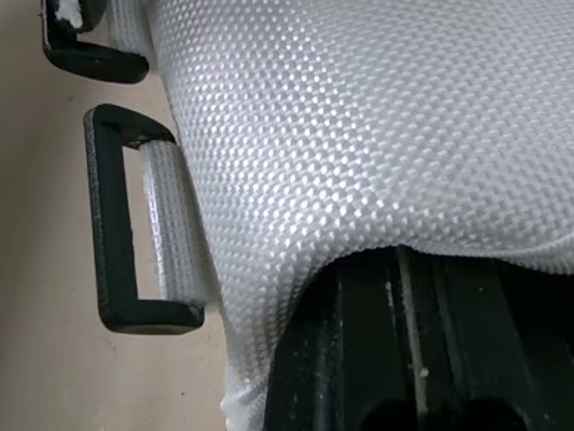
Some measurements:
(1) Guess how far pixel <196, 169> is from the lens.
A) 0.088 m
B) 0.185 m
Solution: A)
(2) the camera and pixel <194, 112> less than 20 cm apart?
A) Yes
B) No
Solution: A)
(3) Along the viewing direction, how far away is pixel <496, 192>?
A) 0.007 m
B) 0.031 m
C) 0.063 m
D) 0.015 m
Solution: C)
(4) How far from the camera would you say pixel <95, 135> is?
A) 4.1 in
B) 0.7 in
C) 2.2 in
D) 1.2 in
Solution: A)
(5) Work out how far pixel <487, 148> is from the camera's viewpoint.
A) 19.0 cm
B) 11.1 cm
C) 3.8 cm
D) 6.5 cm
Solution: D)
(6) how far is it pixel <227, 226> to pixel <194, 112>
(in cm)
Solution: 2.2 cm
